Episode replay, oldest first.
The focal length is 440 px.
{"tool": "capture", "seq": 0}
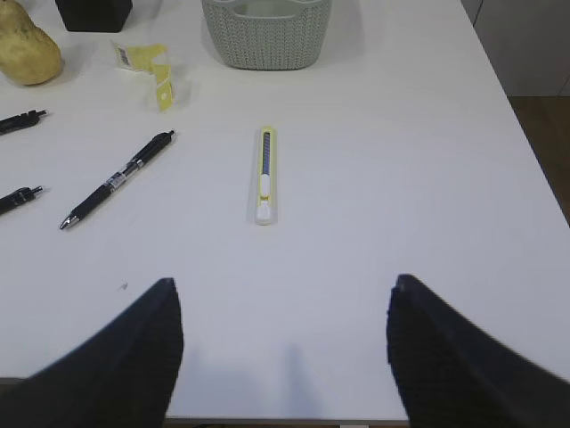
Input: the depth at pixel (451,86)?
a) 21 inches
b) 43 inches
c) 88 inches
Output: a)
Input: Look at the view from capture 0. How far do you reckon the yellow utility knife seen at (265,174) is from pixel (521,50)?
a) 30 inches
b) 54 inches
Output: b)
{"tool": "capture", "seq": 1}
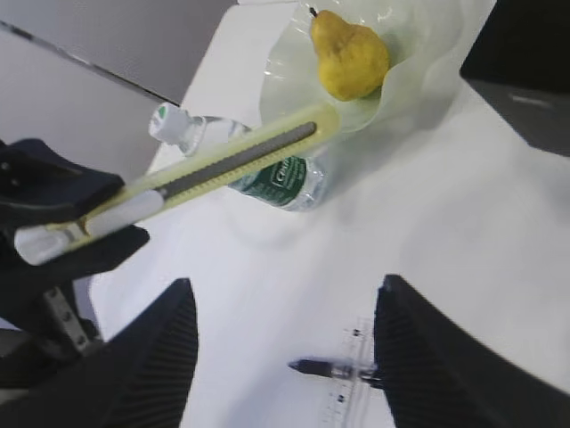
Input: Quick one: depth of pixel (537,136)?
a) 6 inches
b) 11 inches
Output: b)
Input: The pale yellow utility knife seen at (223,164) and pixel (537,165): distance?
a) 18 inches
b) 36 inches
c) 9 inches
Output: c)
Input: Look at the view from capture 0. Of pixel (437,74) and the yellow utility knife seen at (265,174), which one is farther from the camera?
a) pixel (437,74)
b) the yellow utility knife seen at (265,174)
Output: a)
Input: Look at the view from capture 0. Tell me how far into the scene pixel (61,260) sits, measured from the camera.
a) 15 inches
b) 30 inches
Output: a)
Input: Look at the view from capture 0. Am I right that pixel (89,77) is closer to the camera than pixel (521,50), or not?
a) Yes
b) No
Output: a)
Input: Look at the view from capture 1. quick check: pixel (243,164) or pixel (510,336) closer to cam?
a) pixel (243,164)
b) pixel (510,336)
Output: a)
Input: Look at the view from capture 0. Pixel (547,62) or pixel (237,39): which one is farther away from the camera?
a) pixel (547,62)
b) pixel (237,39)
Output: a)
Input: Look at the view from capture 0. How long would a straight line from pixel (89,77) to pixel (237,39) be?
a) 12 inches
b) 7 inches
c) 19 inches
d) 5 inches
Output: b)
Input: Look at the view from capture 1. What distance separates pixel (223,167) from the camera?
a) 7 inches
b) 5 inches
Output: a)
